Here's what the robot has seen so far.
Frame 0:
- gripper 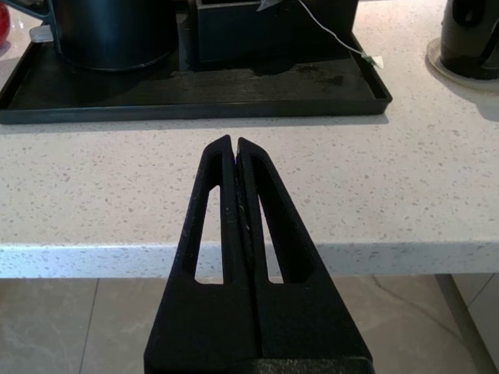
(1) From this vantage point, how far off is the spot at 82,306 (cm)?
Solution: About 114.9 centimeters.
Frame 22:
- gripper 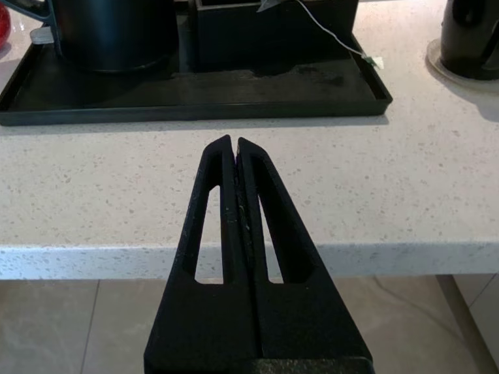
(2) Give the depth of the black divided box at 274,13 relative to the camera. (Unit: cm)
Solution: 42.1 centimeters, roughly.
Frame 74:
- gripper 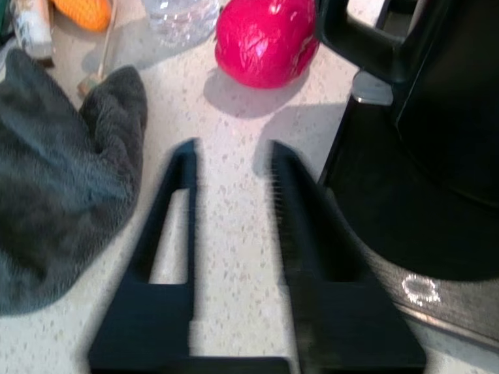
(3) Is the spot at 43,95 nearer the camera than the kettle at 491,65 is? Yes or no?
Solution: No.
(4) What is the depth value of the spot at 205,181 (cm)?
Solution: Around 30.2 centimeters.
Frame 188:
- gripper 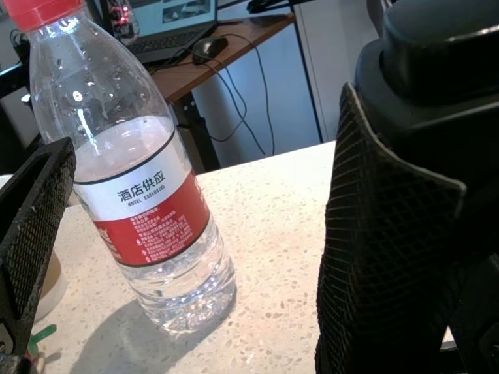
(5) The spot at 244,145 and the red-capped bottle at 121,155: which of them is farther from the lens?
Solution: The spot at 244,145.
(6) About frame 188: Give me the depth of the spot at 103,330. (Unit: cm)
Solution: It's about 28.0 centimeters away.
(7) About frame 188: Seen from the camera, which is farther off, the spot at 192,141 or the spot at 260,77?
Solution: The spot at 260,77 is the more distant one.
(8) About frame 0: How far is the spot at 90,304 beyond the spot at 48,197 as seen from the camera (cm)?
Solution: Close to 85.4 centimeters.
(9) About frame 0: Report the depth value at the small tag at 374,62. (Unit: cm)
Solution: 41.1 centimeters.
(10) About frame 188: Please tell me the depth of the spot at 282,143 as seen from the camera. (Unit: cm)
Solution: The spot at 282,143 sits about 173.5 centimeters away.
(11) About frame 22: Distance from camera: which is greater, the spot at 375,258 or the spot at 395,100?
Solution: The spot at 395,100 lies farther out.
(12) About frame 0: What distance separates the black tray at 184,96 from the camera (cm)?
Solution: The depth is 39.4 centimeters.
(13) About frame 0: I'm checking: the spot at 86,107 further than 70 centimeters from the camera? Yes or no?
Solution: No.
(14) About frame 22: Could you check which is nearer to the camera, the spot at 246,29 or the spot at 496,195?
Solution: The spot at 496,195 is nearer.
